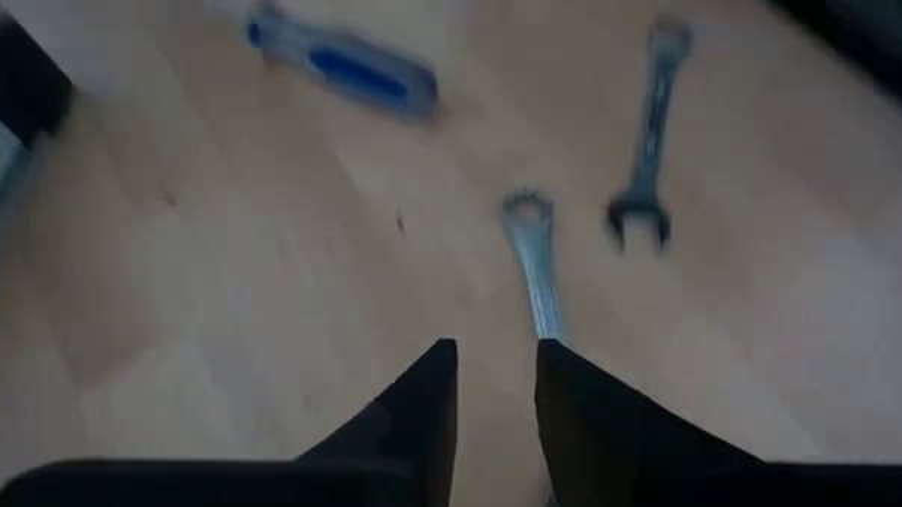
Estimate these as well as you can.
what in-plane offset gets the end effector aligned with the wrench at 670,35 in the wrist cam view
Round it.

That's 11 centimetres right and 8 centimetres up.

Tell me how much farther the gripper must advance to line up with the wrench at 670,35. Round it.

19 centimetres along the approach axis.

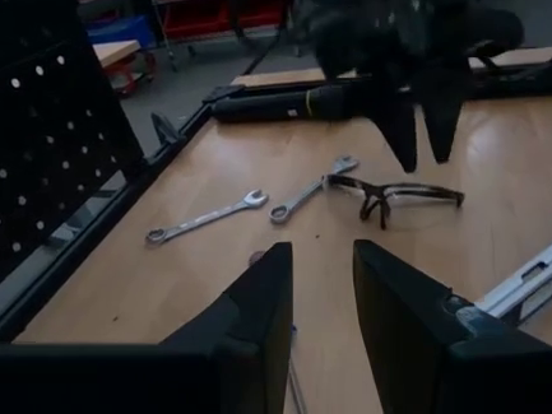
Tell me how much farther the gripper must advance to line up with the wrench at 253,201. Round it.

34 centimetres along the approach axis.

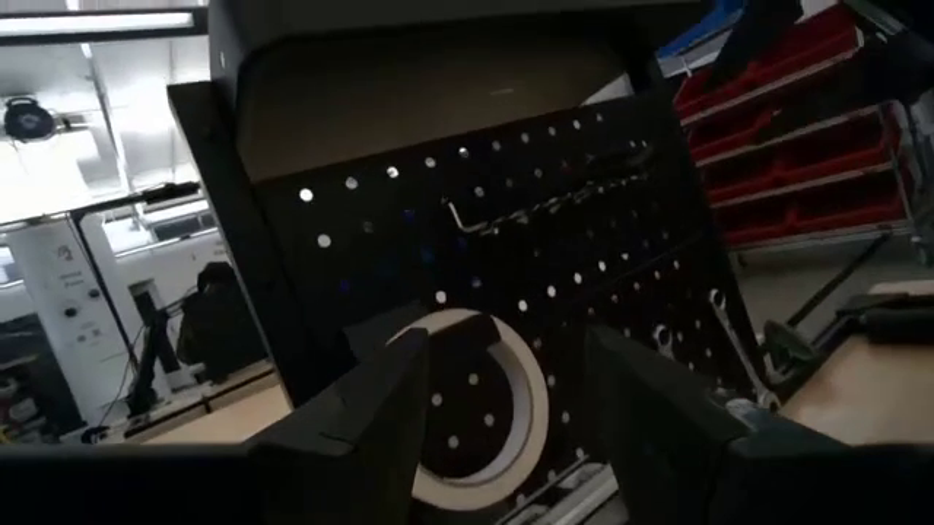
Tell me how much farther the gripper must advance to line up with the tape roll. Round it.

9 centimetres along the approach axis.

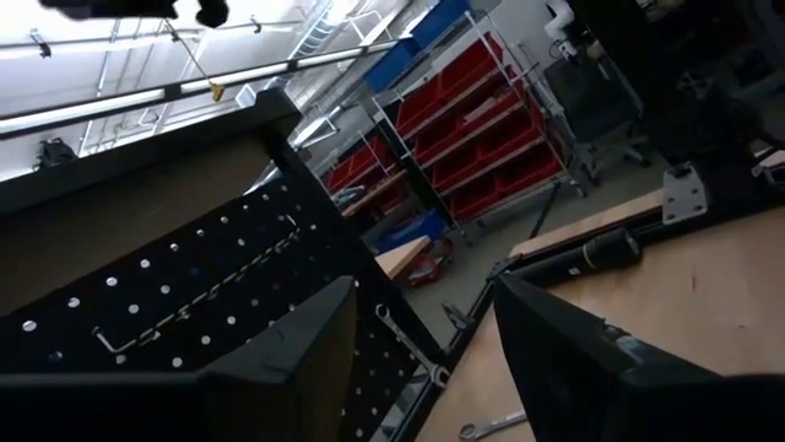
Tell me how much farther the gripper must advance to line up with the peg board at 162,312. Round it.

23 centimetres along the approach axis.

